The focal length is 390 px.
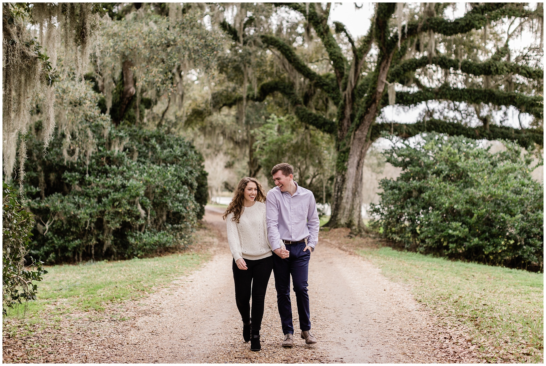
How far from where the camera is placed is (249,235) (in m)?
3.82

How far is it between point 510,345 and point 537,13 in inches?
455

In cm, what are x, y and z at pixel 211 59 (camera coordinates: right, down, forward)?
(-186, -373, 1172)

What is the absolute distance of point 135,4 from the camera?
13.7 m

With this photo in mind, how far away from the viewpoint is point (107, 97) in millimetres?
12055

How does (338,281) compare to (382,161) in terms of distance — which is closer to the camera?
(338,281)

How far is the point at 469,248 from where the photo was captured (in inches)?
412

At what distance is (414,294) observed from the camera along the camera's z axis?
6.10 m

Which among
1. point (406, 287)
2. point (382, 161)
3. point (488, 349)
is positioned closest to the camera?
point (488, 349)

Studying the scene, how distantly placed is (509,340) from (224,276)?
512cm

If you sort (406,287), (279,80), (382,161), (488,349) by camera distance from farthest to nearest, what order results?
(382,161)
(279,80)
(406,287)
(488,349)

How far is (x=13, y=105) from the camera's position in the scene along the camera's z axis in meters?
5.32

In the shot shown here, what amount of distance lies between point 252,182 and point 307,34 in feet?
42.3

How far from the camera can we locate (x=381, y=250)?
11492 millimetres

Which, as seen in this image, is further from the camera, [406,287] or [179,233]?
[179,233]

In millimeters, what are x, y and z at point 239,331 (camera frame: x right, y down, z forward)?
(-388, 1724, 4504)

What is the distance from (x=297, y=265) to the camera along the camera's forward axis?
3.94m

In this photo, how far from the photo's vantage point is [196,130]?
2206 cm

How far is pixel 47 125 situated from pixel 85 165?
11.5 feet

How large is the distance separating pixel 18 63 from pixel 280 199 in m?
4.00

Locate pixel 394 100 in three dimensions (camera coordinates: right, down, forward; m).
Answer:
(4.11, -2.78, 13.09)

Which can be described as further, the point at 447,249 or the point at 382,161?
the point at 382,161

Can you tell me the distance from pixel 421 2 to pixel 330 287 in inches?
343
